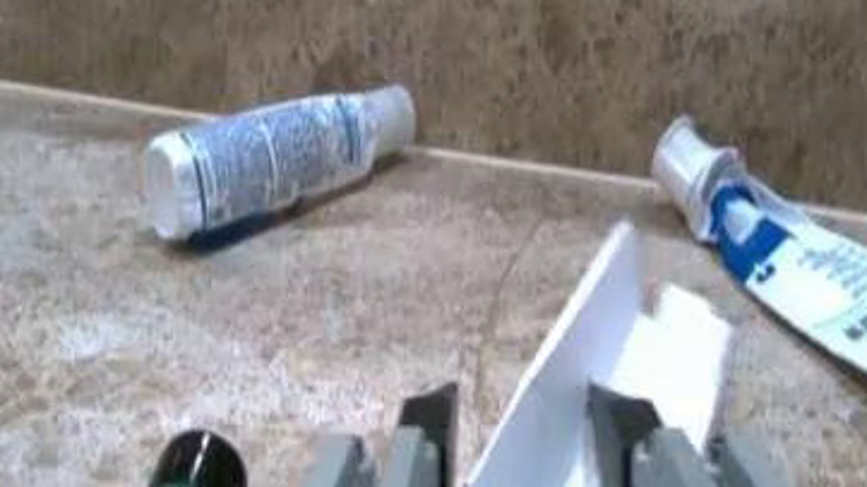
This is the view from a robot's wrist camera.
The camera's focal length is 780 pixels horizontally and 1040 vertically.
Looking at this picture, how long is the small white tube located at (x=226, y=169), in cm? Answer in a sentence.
The longest measurement of the small white tube located at (x=226, y=169) is around 13.9cm.
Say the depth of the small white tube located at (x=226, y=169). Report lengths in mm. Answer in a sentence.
Looking through the camera, the small white tube located at (x=226, y=169) is about 332mm away.
